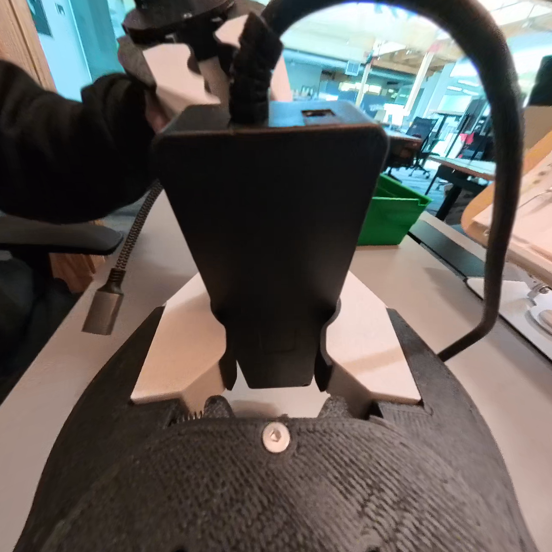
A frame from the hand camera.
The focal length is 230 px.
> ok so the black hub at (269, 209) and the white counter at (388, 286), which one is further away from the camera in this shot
the white counter
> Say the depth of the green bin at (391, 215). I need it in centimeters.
approx. 42.7 centimeters
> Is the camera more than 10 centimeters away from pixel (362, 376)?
no
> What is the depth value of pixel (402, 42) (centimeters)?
approx. 489.8 centimeters
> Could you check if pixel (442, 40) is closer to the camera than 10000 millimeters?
yes
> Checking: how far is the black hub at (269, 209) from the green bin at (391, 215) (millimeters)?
approx. 438 millimeters
